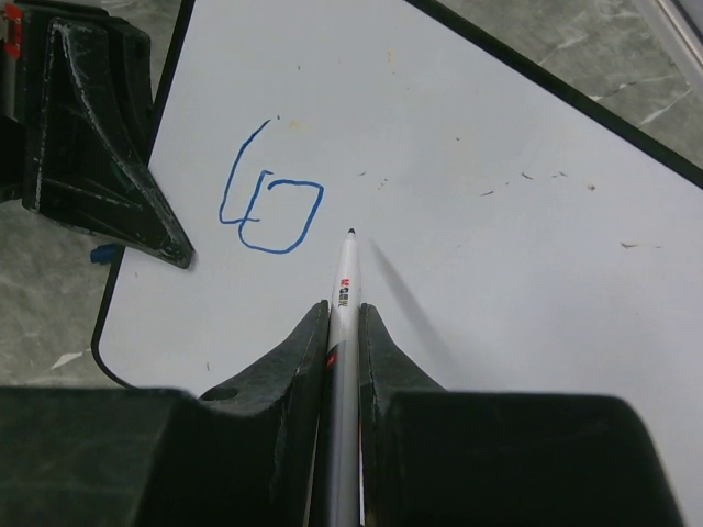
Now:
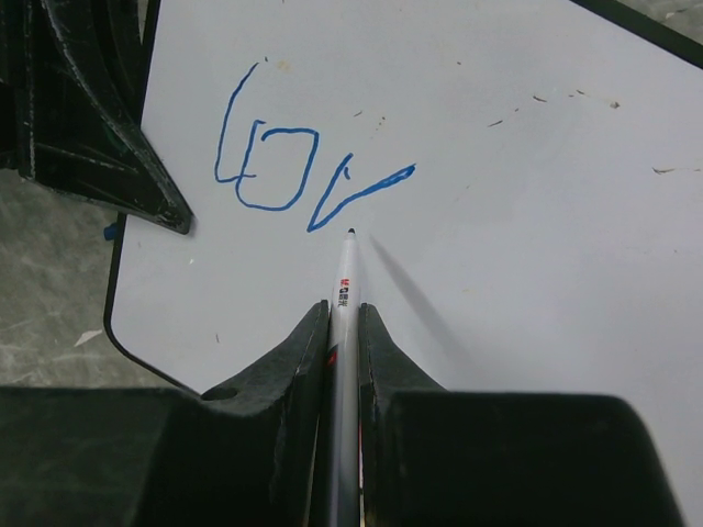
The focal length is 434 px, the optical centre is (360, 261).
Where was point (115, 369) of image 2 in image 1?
hidden
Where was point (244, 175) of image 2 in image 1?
[248, 218]
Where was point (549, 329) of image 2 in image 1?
[525, 375]
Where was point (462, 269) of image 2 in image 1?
[449, 318]
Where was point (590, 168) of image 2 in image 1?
[567, 237]
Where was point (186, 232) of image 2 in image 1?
[186, 266]
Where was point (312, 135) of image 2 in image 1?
[317, 189]
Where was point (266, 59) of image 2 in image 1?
[278, 118]
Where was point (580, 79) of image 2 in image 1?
[562, 162]
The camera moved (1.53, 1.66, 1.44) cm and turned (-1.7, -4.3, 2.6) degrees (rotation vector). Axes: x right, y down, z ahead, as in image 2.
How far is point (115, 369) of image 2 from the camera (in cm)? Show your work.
Match in image 1: hidden, so can't triangulate
Depth ≈ 33.7 cm
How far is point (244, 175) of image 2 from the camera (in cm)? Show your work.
Match in image 1: (248, 218)
Lens distortion: small
Corrected for the turn = (248, 218) rotated by (1.7, 4.3, -2.6) degrees = (280, 210)
Disparity in x = 280 − 244 = 36 px
Pixels from centre = 280 − 360 = -80 px
Depth = (focal length × move right − pixels from centre × move ahead) / disparity = (434 × 1.53 − (-80) × 1.44) / 36 = (664.02 − (-115.2)) / 36 = 779.22 / 36 = 21.6 cm
